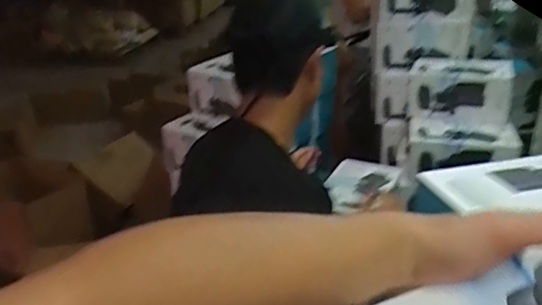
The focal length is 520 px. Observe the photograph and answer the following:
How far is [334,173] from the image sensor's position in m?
1.263

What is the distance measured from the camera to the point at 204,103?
154.7 centimetres

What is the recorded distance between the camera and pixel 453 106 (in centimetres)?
127.3

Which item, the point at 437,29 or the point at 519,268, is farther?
the point at 437,29

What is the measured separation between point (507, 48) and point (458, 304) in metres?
2.105

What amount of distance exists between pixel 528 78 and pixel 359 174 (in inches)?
27.84

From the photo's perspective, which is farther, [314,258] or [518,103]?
[518,103]

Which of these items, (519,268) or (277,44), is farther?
(277,44)

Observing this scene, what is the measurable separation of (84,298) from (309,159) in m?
1.133

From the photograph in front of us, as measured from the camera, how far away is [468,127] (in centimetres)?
126.7

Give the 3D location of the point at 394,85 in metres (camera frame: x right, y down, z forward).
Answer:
(0.351, -0.192, 1.477)

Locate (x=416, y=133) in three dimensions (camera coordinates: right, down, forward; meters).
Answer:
(0.347, -0.045, 1.237)

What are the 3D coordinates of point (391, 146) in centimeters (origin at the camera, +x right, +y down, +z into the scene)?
(35.3, -1.8, 151.3)

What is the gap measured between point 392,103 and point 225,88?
48.9cm

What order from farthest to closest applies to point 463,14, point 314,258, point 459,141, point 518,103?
point 518,103, point 463,14, point 459,141, point 314,258

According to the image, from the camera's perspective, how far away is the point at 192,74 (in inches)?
60.12

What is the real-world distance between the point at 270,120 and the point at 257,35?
15.1 centimetres

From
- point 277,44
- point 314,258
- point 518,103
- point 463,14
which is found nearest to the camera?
point 314,258

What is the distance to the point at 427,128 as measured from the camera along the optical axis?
1263mm

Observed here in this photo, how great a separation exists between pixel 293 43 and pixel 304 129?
2.792 feet

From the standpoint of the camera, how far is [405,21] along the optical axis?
1.386 metres

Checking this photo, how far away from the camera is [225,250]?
29.7 centimetres

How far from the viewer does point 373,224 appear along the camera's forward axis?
337 millimetres
